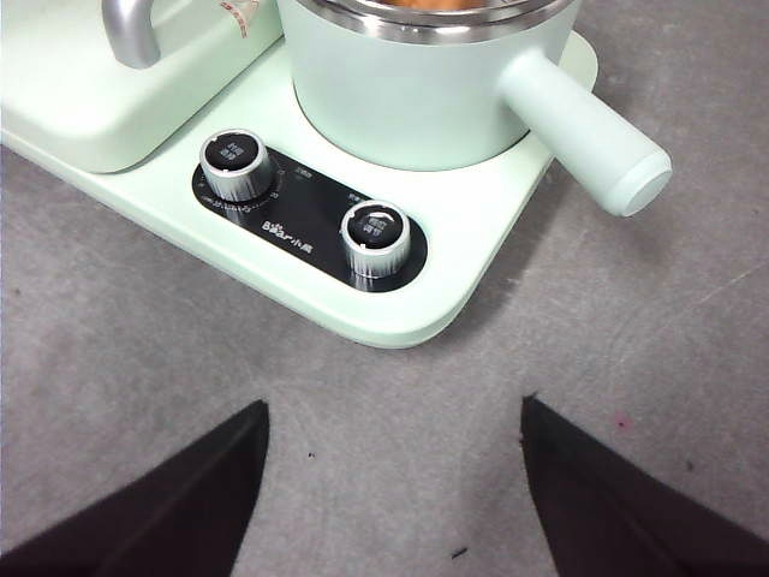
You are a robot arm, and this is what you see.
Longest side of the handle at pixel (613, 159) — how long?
The maximum extent of the handle at pixel (613, 159) is roughly 8.7 centimeters.
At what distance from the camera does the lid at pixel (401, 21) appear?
Seen from the camera, the lid at pixel (401, 21) lies at a depth of 22.6 centimeters.
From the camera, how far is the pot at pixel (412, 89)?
The camera is separated from the pot at pixel (412, 89) by 25.1 centimeters.
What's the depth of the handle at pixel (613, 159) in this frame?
The depth at the handle at pixel (613, 159) is 22.0 centimeters.
